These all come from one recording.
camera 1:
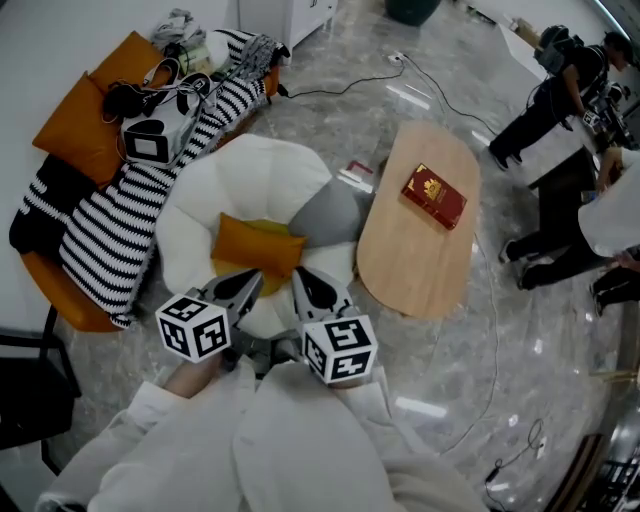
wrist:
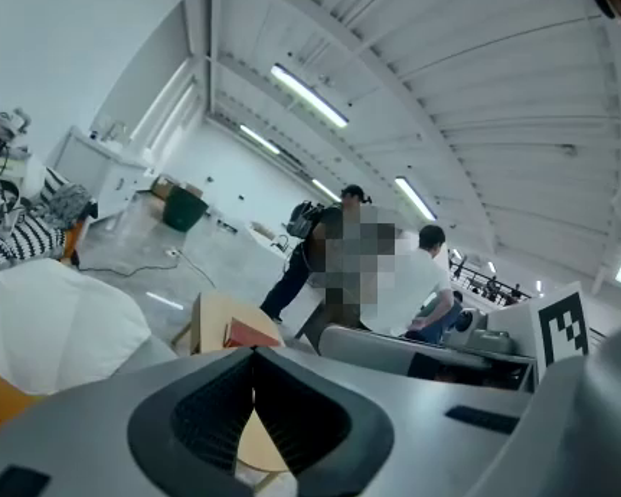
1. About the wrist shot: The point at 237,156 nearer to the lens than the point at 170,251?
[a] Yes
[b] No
b
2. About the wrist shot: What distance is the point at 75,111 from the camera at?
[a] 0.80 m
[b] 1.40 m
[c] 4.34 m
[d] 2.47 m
a
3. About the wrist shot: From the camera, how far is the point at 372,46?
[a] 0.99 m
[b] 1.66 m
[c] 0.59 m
b
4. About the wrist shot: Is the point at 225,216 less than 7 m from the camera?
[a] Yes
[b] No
a
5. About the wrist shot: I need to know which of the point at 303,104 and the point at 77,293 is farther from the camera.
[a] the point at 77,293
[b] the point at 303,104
b
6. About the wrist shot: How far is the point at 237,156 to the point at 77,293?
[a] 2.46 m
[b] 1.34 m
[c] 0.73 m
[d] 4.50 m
d
